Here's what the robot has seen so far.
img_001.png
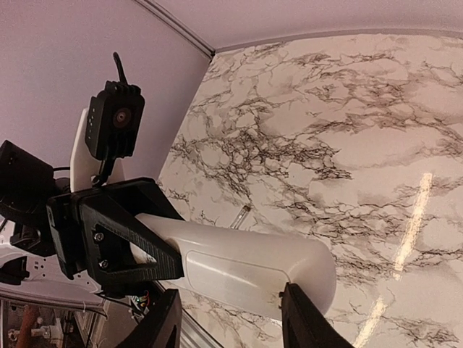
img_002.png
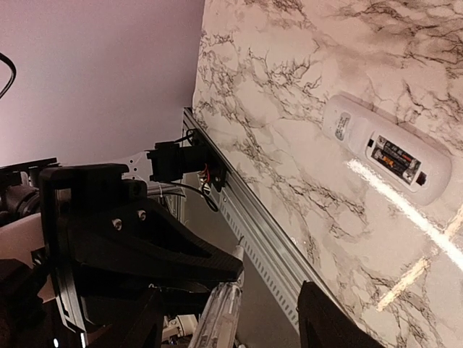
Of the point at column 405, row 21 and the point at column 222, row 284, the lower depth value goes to the point at column 222, row 284.
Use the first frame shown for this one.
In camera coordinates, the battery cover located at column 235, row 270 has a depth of 111 mm.
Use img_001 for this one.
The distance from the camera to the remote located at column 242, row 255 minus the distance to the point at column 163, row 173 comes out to -629 mm.
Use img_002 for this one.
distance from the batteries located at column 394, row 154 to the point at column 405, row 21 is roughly 118 mm
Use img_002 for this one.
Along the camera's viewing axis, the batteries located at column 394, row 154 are 172 mm out.
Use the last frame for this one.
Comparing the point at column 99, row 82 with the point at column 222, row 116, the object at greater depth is the point at column 99, row 82.
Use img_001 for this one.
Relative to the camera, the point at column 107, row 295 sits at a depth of 516 mm.
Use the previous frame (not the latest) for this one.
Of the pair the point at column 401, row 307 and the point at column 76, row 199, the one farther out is the point at column 401, row 307.
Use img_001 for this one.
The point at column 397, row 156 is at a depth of 326 mm.
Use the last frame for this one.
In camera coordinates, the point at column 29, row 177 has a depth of 370 mm.
